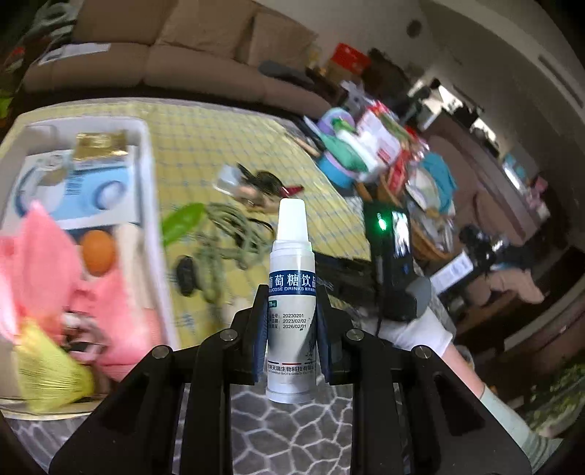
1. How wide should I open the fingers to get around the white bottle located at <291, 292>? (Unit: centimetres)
2.3 cm.
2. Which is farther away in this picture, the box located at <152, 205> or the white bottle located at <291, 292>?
The box.
